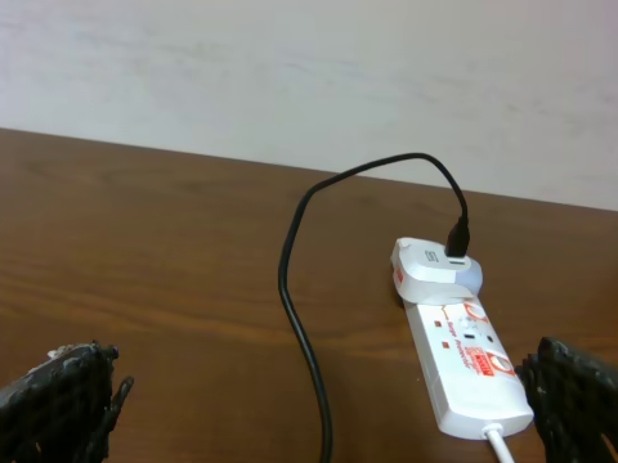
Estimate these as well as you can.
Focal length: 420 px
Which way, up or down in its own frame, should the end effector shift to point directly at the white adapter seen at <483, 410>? Down
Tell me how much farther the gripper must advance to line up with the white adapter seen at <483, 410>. 0.122 m
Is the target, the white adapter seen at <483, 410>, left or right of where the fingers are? Right
